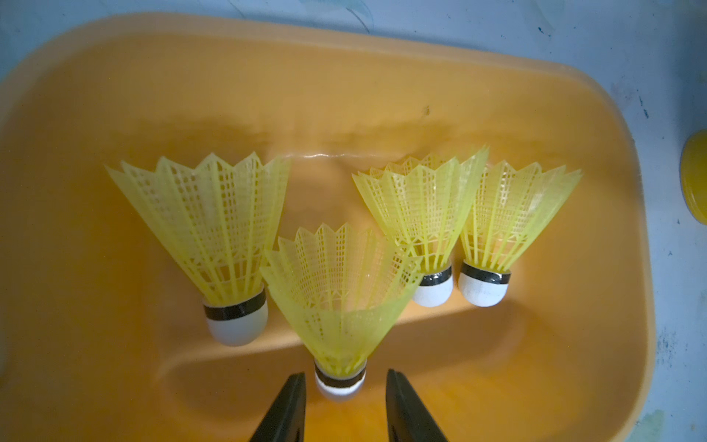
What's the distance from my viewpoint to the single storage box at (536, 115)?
It's about 114 millimeters away.
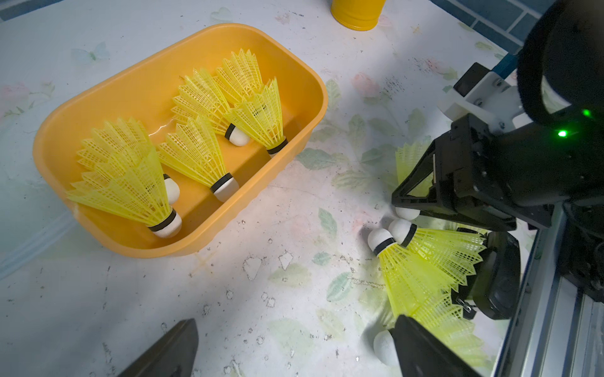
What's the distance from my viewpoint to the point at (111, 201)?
It's about 164 millimeters away.
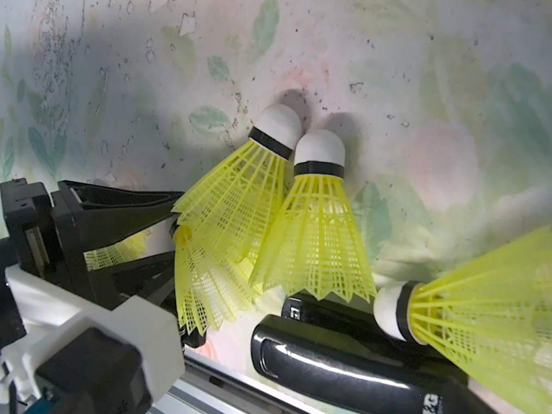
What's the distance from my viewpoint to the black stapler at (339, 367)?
It's about 179 millimeters away.
